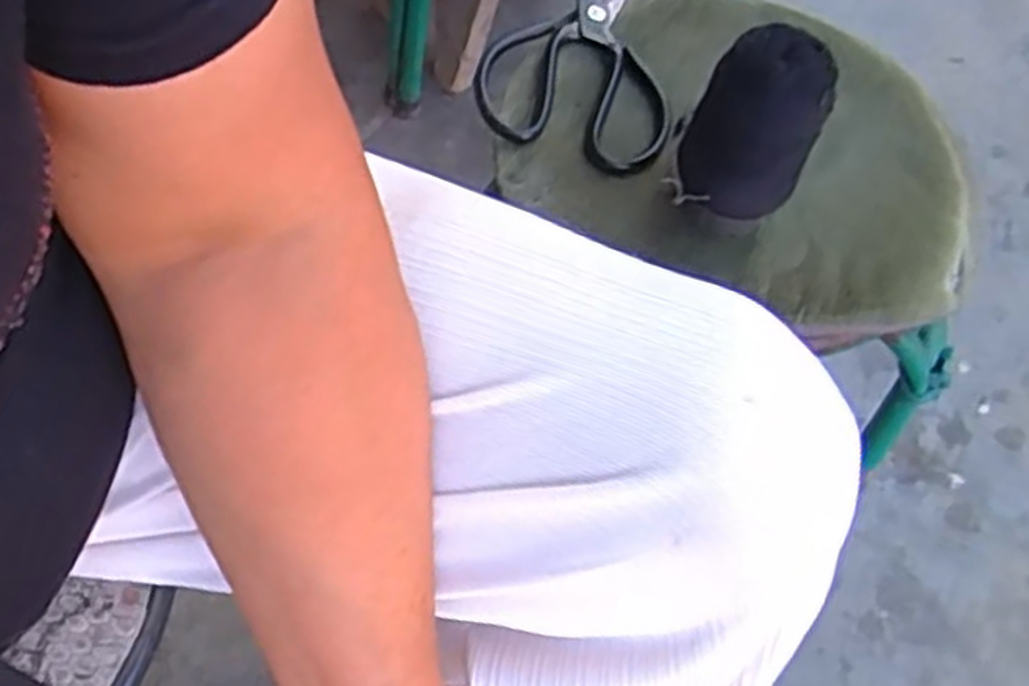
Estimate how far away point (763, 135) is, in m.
0.495
